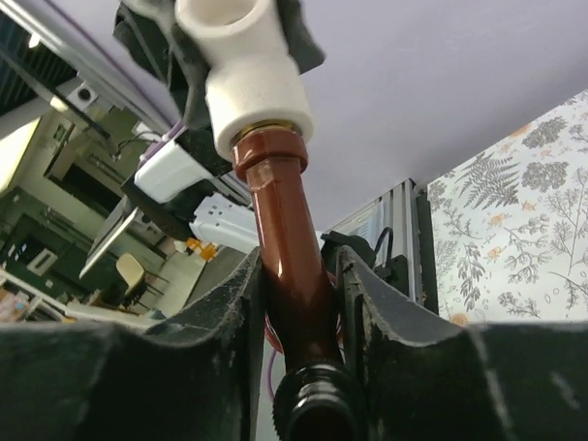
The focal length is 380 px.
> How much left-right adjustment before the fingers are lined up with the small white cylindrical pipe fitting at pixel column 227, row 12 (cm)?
left by 2.5 centimeters
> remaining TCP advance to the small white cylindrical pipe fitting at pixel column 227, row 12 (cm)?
5.5 centimeters
